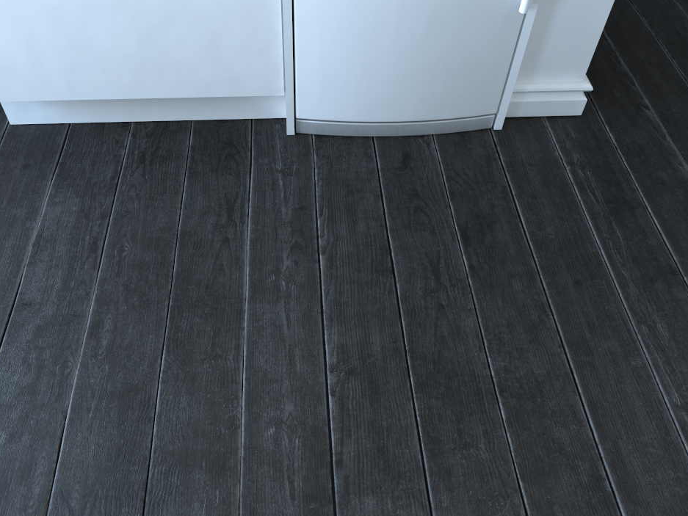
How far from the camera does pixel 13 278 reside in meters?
1.50

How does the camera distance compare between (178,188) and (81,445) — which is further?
(178,188)

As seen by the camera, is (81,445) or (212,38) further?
(212,38)

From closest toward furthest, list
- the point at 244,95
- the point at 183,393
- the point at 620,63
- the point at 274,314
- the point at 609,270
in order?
the point at 183,393, the point at 274,314, the point at 609,270, the point at 244,95, the point at 620,63

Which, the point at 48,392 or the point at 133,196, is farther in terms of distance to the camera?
the point at 133,196

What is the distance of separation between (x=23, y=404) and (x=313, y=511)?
2.02ft

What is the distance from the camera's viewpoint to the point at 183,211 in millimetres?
1634

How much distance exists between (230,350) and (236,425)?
16 cm

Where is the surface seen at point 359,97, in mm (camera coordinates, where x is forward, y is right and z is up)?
(1696, 42, 430)

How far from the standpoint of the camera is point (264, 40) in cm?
155

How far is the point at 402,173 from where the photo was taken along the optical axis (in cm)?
174

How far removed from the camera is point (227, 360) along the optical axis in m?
1.40

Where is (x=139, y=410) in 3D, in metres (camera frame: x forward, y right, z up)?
(1.33, -0.41, -0.30)

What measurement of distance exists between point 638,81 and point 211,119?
135 cm

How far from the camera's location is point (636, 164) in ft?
5.91

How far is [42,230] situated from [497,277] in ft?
3.64

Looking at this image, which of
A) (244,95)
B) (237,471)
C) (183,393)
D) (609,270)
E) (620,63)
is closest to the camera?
(237,471)

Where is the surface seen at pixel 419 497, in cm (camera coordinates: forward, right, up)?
(126, 14, -44)

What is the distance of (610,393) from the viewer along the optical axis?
1399 millimetres

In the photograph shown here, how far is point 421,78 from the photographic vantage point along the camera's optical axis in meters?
1.66

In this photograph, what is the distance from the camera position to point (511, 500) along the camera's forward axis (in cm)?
127

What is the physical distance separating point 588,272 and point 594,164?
1.25ft

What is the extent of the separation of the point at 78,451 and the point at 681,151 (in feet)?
5.62
